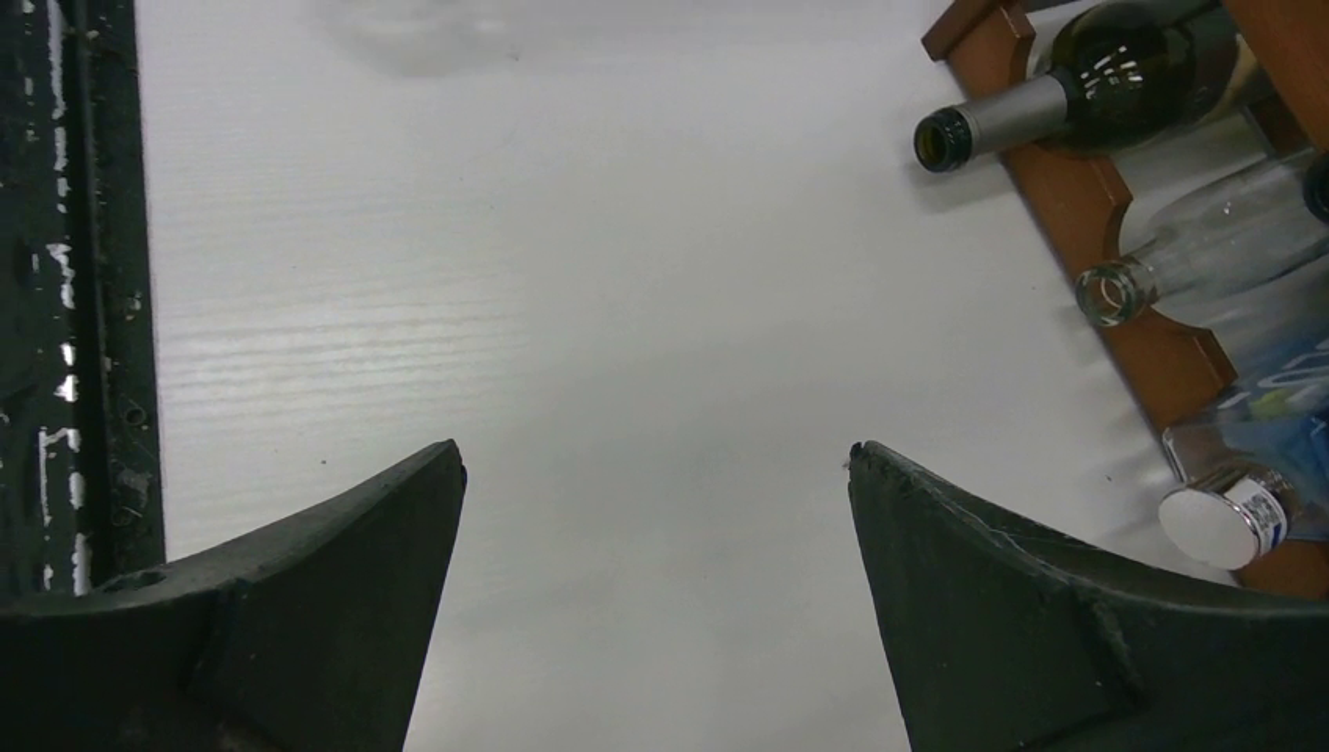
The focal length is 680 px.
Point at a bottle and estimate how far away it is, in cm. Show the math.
Location: (1238, 234)
Edge pixels: (1184, 197), (1229, 295)
Size in the image = sqrt((1229 - 1184)^2 + (295 - 197)^2) = 108 px
True size ≈ 5.2 cm
Distance from the camera = focal length * true size / size in the image = 680 * 5.2 / 108 = 32.7 cm
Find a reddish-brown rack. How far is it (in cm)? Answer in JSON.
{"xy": [1174, 367], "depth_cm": 32.1}
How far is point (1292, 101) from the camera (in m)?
0.25
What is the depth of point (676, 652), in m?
0.25
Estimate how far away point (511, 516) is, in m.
0.25
